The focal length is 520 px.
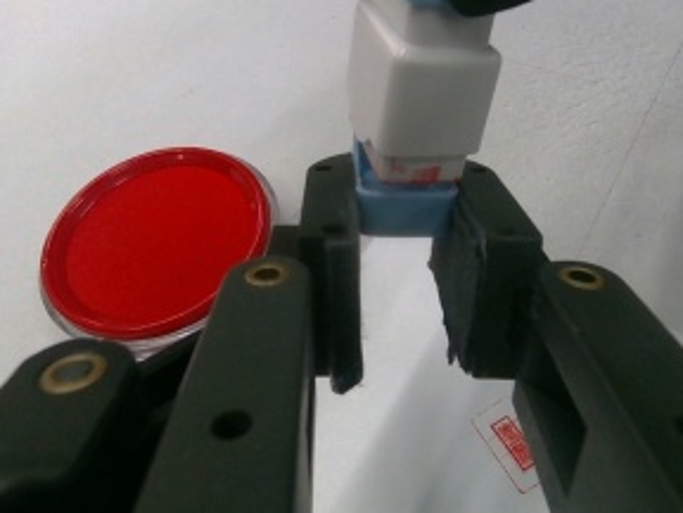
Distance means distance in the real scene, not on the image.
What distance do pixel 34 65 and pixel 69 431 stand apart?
277 millimetres

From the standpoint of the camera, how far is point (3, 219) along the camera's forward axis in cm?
20.4

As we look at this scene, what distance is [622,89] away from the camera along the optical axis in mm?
205

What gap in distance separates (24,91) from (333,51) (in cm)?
15.1

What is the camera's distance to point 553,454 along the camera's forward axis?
0.072 meters

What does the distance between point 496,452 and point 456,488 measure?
0.046 feet

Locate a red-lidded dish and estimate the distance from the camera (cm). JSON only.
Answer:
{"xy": [152, 243], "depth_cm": 17.2}

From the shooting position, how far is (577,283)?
71 millimetres

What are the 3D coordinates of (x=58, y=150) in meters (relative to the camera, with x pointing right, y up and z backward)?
(-0.122, 0.046, -0.224)

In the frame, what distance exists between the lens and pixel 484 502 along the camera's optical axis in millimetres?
127

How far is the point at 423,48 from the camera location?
0.064 metres

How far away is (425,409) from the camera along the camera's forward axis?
0.466 feet

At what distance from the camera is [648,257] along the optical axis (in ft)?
0.528

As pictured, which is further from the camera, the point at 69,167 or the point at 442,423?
the point at 69,167

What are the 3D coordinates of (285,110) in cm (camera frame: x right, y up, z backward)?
(-2.4, 6.3, -22.2)

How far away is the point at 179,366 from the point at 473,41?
0.060 meters

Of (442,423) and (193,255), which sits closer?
(442,423)
